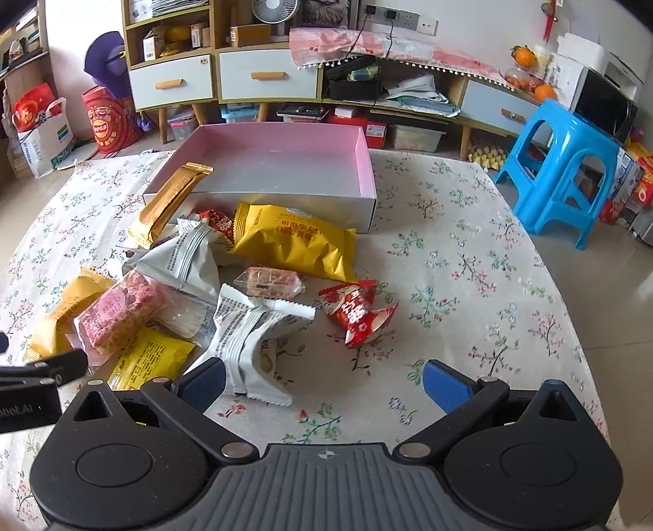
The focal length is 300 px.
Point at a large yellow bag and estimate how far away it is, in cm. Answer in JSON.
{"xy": [294, 241], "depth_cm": 25.1}
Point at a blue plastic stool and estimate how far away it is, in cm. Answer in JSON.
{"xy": [563, 163], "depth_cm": 69.0}
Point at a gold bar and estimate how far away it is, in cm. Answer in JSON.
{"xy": [171, 200], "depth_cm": 25.5}
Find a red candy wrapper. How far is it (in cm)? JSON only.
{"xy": [359, 312], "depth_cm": 21.5}
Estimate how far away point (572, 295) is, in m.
0.755
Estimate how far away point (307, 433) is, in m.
0.191
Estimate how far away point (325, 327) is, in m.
0.246
